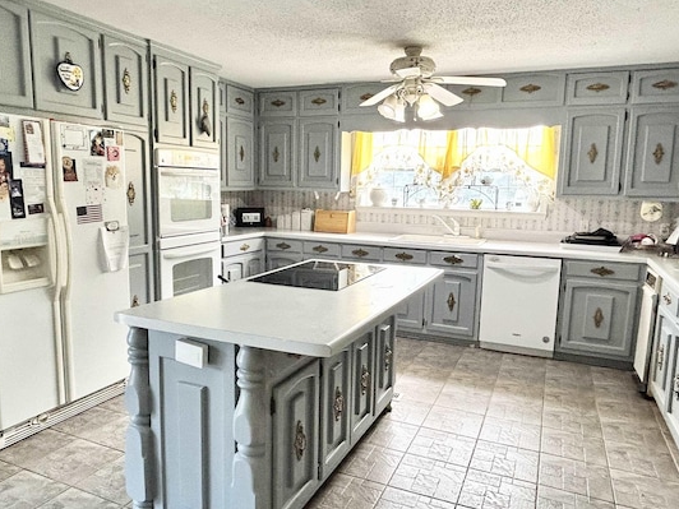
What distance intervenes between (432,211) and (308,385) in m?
3.18

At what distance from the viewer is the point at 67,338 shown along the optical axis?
267 centimetres

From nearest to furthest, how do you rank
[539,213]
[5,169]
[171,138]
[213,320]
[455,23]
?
1. [213,320]
2. [5,169]
3. [455,23]
4. [171,138]
5. [539,213]

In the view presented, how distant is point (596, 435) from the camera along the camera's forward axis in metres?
2.77

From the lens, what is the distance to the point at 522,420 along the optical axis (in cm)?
293

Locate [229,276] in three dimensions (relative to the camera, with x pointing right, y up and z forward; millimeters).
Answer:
(-953, -187, 4283)

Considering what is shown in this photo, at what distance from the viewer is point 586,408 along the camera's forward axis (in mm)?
3102

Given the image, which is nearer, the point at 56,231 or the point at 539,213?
the point at 56,231

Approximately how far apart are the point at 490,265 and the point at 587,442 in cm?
159

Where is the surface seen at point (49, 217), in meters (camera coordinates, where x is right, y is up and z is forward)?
(-1.47, 0.19, 2.50)

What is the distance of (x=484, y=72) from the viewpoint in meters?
4.06

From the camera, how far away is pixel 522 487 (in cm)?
227

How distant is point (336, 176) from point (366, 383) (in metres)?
2.66

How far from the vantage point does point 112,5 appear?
261 centimetres

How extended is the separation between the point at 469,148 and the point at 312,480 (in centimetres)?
338

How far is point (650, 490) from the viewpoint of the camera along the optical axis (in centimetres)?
227

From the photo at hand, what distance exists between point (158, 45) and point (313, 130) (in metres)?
1.79

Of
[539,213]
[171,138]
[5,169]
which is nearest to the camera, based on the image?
[5,169]

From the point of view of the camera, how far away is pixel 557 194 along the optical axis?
4090 millimetres

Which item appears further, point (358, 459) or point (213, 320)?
point (358, 459)

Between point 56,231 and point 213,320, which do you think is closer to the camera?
point 213,320

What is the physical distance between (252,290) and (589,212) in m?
3.26

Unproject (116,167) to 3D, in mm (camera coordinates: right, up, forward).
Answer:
(-1314, 512, 2918)
